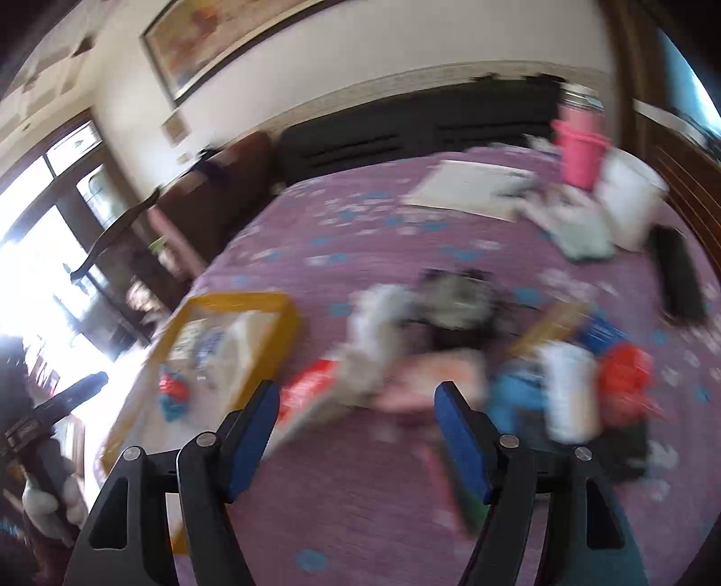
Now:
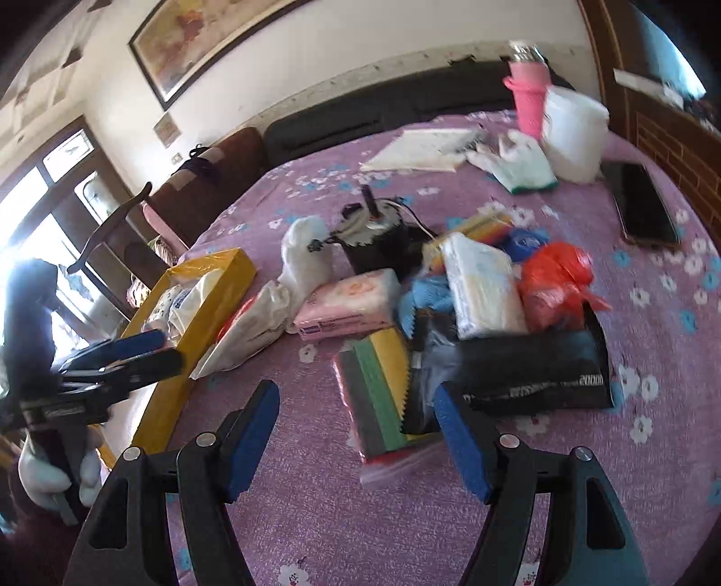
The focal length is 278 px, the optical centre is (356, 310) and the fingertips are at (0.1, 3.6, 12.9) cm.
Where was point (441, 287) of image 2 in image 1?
[533, 386]
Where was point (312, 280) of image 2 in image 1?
[393, 356]
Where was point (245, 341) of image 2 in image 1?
[319, 416]
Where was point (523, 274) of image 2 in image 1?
[600, 375]
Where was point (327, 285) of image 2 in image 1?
[406, 360]
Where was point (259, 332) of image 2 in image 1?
[334, 407]
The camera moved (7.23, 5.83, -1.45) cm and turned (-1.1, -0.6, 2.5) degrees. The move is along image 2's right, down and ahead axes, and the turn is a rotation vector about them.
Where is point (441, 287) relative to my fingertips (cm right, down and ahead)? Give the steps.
In image 1: (533, 386)
Lens distortion: too large to triangulate
Depth by eye ≈ 16.8 cm
Right of the camera ≈ 5.4 cm
Down from the camera ≈ -1.5 cm
From the fingertips = (right, down, depth) - fingertips = (5.4, -1.5, 16.8) - (0.1, 3.6, 12.9) = (5.3, -5.1, 3.9) cm
Between the fingers? no
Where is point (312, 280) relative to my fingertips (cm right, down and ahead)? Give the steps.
In image 1: (393, 356)
Lens distortion: small
Corrected for the turn = (393, 356) rotated by (1.1, 0.6, -2.5) degrees = (398, 349)
Disparity in x = 398 - 312 = 86 px
Pixels from centre = 398 - 356 = 42 px
Depth = (focal length * move right - pixels from centre * move ahead) / disparity = (278 * 7.23 - 42 * (-1.45)) / 86 = (2009.94 - (-60.9)) / 86 = 2070.84 / 86 = 24.1 cm
Right of the camera = (x - centre x) * depth / focal length = (312 - 356) * 24.1 / 278 = -3.8 cm
Down from the camera = (y - centre y) * depth / focal length = (280 - 310) * 24.1 / 278 = -2.6 cm
From the fingertips = (right, down, depth) - fingertips = (-3.8, -2.6, 24.1) - (0.1, 3.6, 12.9) = (-3.9, -6.2, 11.2) cm
Between the fingers? no
